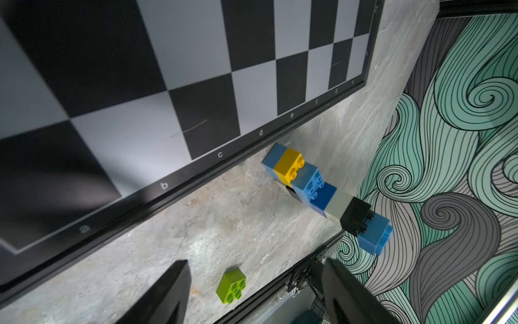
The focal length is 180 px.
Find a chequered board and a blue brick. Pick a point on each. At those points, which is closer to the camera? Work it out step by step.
Chequered board: pixel (135, 83), depth ≈ 8.1 cm
Blue brick: pixel (319, 203), depth ≈ 21.9 cm
Compare the depths: 8.1 < 21.9
Answer: chequered board
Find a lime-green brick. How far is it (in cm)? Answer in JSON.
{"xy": [232, 284], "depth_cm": 24.8}
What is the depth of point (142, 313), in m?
0.062
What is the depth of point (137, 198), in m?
0.100
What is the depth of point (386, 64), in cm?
39.3
